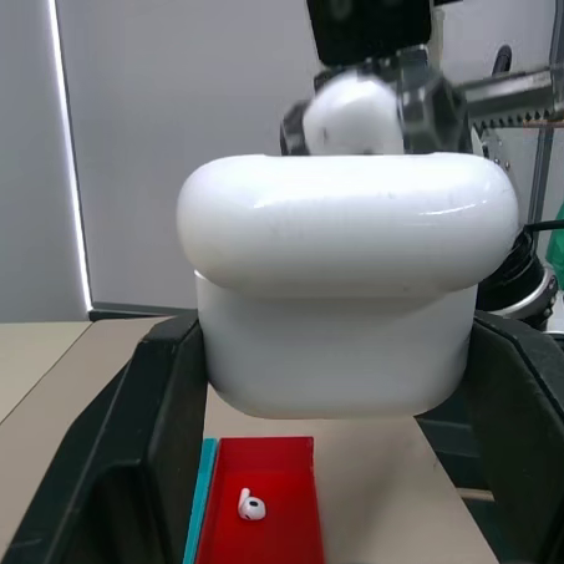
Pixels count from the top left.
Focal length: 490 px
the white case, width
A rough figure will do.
0.05m
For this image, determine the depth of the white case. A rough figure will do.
0.08m
